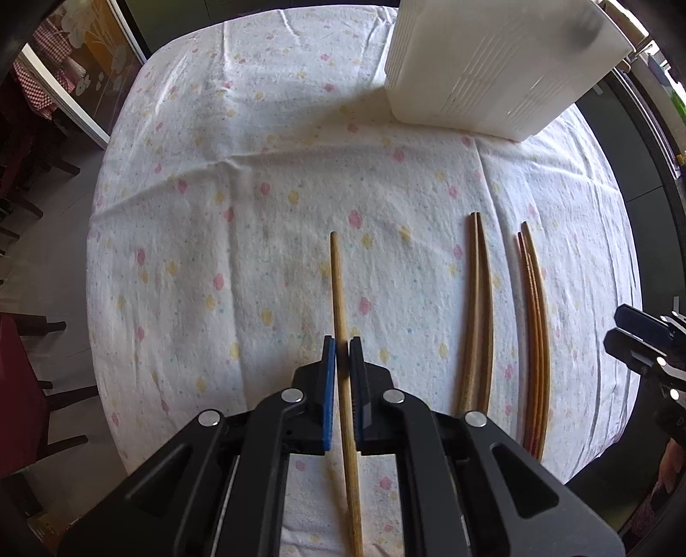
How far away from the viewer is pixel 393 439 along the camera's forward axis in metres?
0.07

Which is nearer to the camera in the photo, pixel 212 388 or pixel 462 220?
pixel 212 388

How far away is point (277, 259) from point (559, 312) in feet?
0.70

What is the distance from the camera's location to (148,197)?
0.14 meters

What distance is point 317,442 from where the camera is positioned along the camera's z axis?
6.5cm

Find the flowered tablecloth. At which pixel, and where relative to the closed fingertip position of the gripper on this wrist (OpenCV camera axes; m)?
(257, 193), offset (-0.050, -0.088, 0.018)

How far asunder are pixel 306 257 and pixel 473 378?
0.415 ft

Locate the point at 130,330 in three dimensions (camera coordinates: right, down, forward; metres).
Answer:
(-0.139, 0.033, 0.131)

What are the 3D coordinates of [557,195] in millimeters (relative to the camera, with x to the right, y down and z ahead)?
(195, -77, 169)

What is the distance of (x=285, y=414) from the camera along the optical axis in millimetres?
72

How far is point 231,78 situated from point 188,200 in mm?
122

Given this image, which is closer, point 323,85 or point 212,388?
point 212,388

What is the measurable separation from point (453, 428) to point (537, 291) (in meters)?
0.14

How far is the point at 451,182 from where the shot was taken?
0.16m

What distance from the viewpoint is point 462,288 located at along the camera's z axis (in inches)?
5.92

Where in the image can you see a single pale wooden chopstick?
(339, 283)

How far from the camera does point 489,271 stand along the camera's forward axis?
0.15 meters

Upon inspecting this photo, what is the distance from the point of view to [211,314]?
138mm

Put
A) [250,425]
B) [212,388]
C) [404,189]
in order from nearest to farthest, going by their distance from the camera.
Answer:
[250,425] < [212,388] < [404,189]
